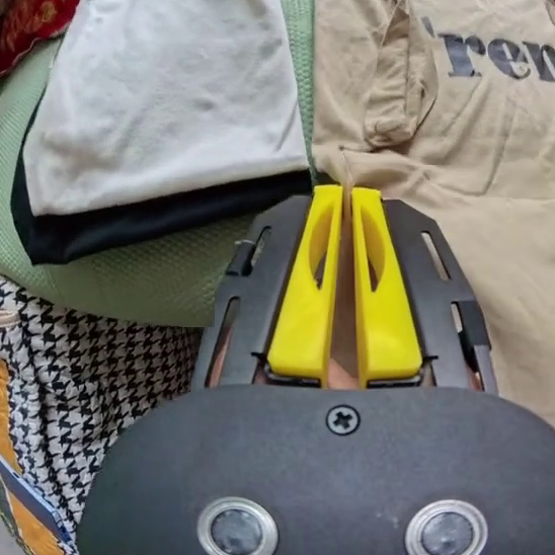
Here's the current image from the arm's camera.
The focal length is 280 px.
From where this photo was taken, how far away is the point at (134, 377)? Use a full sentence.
From the lens, the point at (134, 377) is about 501 millimetres away.

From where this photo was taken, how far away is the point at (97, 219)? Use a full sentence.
From the lens, the point at (97, 219) is about 235 millimetres away.

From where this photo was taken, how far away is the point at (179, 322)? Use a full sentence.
From the lens, the point at (179, 322) is about 314 millimetres away.

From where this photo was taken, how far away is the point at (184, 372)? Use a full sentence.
From the lens, the point at (184, 372) is about 623 millimetres away.

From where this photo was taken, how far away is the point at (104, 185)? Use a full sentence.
From the lens, the point at (104, 185) is about 225 millimetres away.

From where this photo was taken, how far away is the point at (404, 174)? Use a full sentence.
From the lens, the point at (404, 174) is about 215 millimetres away.

